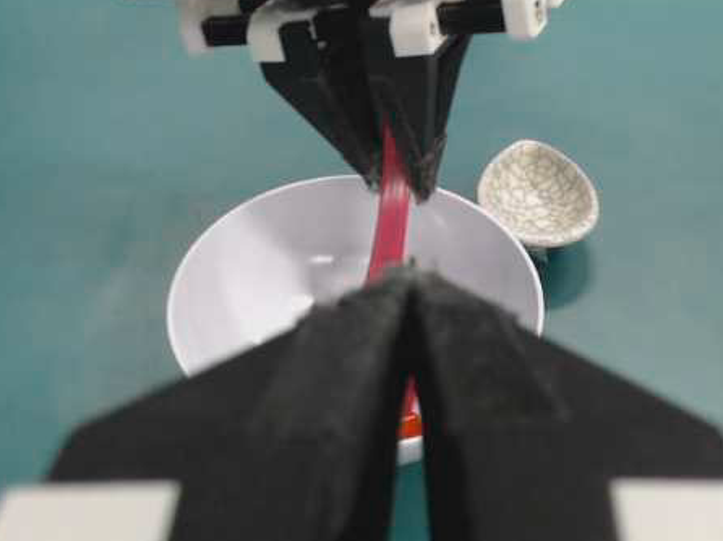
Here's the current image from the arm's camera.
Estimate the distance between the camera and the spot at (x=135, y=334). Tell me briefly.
About 44.6cm.
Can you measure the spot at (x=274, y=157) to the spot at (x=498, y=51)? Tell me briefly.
Looks like 17.2cm.
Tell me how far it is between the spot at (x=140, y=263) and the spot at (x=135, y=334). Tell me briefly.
Straight line: 4.7cm.
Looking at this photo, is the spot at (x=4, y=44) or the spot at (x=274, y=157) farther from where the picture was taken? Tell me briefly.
The spot at (x=4, y=44).
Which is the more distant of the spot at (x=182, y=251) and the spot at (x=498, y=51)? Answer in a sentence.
The spot at (x=498, y=51) lies farther out.
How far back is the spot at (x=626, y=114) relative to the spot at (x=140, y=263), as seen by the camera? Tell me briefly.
Estimated 9.7cm.
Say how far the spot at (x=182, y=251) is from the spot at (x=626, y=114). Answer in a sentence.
It's about 26.3cm.
